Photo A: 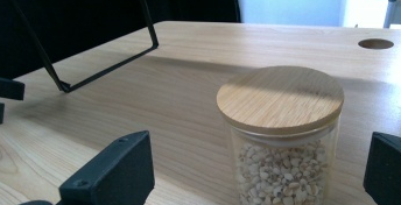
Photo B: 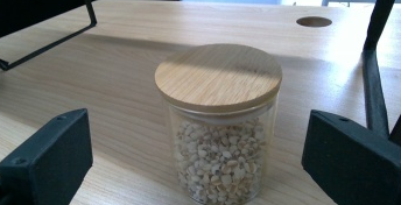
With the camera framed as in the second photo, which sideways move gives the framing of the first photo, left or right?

left

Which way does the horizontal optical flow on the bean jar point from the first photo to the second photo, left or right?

left

